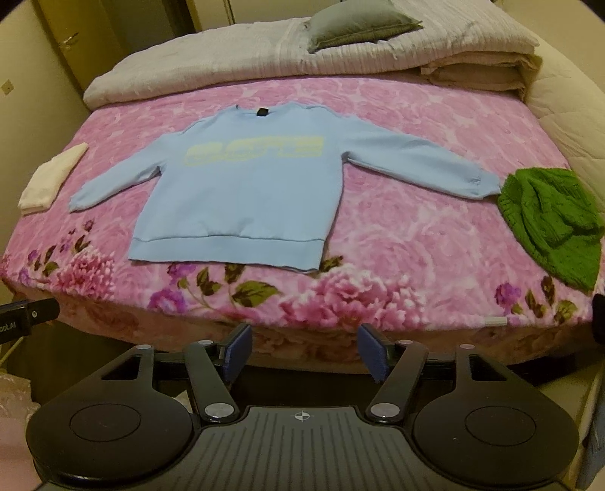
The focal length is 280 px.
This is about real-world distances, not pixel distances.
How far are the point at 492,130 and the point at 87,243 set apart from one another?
1178 mm

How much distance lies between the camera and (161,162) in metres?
0.67

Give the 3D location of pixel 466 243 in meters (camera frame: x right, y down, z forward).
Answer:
(0.311, -0.042, 0.477)

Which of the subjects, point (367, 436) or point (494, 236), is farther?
point (494, 236)

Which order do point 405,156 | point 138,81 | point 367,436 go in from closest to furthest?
1. point 367,436
2. point 405,156
3. point 138,81

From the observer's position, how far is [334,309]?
45.3 centimetres

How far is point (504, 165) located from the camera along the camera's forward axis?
0.56 metres

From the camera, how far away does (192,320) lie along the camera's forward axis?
19.58 inches

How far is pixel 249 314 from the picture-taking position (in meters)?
0.47

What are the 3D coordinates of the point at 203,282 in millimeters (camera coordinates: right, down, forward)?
(-184, 31, 499)

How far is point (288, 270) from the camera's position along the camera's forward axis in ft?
1.60

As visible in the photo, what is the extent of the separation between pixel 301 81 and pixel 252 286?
74.1 centimetres

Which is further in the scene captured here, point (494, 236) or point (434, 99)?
point (434, 99)

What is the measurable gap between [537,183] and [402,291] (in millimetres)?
431

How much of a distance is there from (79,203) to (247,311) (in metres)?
0.66

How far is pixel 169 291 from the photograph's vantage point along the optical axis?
1.638ft

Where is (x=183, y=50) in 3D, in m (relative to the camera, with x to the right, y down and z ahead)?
(-0.550, -0.986, 0.932)

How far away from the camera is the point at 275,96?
782 millimetres

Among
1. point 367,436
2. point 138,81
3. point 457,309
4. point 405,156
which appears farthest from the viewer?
point 138,81

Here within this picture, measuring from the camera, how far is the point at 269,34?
88.4 centimetres

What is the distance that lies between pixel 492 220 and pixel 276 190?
463 mm

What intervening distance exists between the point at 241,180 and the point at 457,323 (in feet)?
1.72
